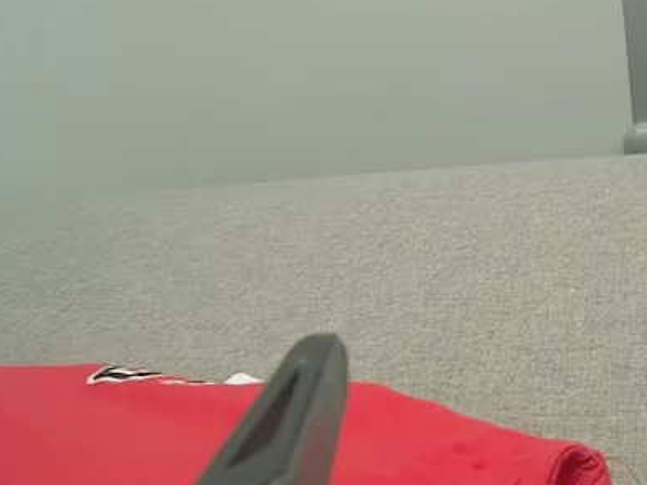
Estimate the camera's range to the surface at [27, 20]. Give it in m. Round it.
0.89 m
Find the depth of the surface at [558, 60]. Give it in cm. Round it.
72 cm
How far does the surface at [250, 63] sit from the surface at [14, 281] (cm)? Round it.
40 cm
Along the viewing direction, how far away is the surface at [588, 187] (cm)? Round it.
42 cm
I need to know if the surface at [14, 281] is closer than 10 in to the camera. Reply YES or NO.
NO
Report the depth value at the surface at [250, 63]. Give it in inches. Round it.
33 in
